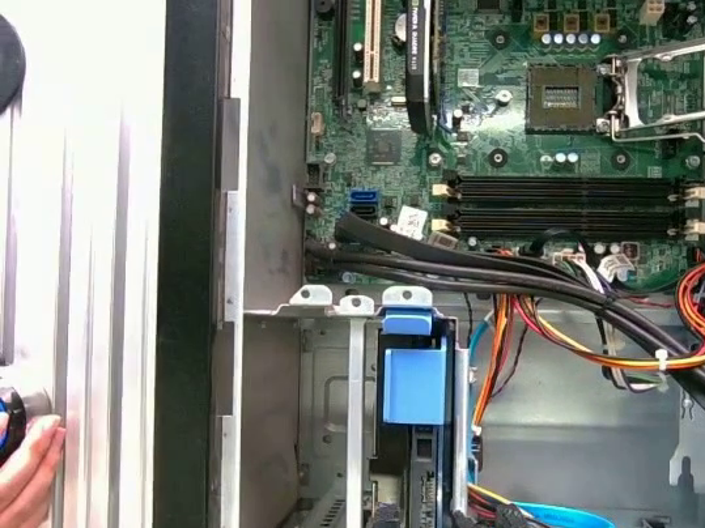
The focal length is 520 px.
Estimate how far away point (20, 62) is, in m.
0.356
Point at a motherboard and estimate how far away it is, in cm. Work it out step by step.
Location: (458, 111)
Edges: (309, 126), (703, 146)
Apparent size = √((703 − 309)² + (146 − 126)²) = 395 px
Real size ≈ 24.3 cm
Depth = focal length × real size / apparent size = 520 × 24.3 / 395 = 32.0 cm
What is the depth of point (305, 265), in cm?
32.0
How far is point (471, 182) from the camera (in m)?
0.316
